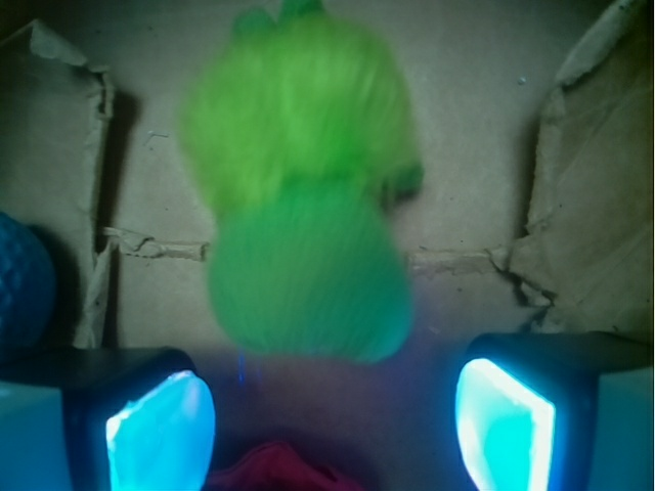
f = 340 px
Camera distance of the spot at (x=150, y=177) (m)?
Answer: About 0.085 m from the camera.
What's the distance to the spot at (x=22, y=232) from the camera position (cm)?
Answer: 7.3 cm from the camera.
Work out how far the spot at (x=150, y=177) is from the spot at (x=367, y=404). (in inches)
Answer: 3.1 in
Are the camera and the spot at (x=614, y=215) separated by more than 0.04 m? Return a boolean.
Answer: true
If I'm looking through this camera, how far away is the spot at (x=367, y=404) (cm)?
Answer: About 8.2 cm from the camera.
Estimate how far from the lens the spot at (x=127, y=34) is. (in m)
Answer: Somewhere near 0.083 m.
